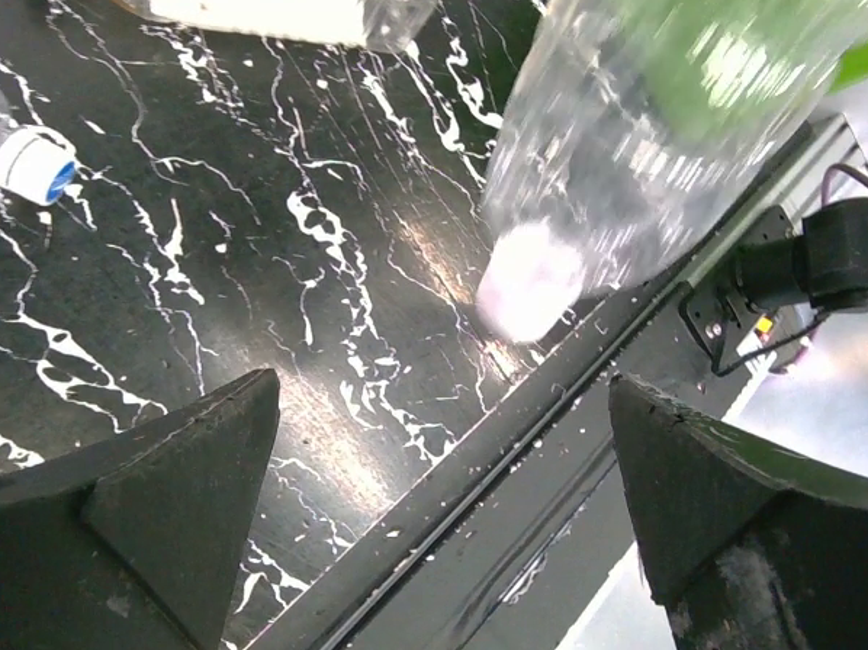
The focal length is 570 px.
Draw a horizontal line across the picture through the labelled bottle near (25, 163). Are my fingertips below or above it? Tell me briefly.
The fingertips appear below the labelled bottle near (25, 163) in the picture.

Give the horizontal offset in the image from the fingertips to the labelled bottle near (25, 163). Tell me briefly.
Probably 0.199 m to the left.

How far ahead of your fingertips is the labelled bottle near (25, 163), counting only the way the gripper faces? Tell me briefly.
About 0.142 m.

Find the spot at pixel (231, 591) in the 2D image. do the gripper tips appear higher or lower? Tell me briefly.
The gripper tips are higher in the 2D image.

